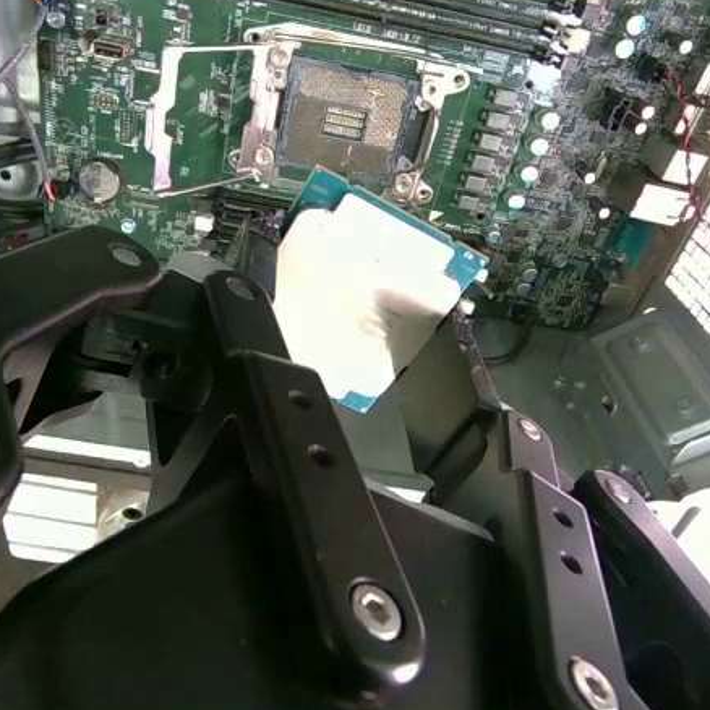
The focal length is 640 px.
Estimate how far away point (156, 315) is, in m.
0.105
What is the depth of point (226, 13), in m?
0.277
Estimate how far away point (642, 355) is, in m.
0.284
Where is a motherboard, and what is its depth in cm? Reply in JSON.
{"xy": [490, 89], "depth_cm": 29.2}
